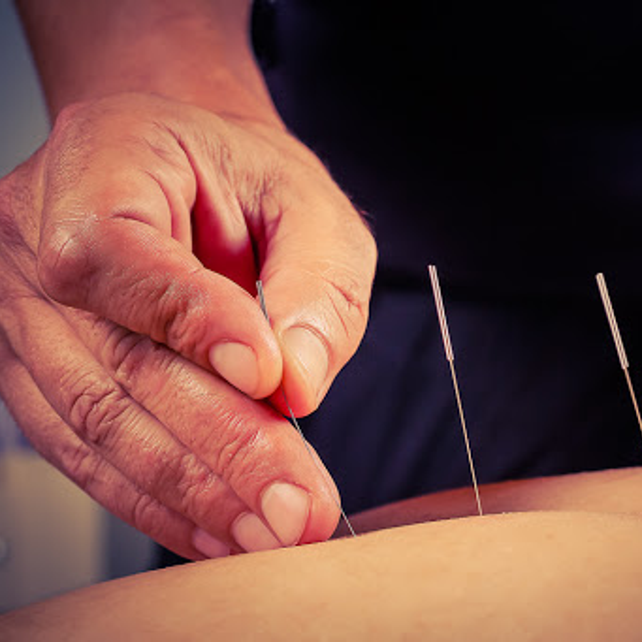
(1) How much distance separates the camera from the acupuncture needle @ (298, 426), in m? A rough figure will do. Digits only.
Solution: 0.24
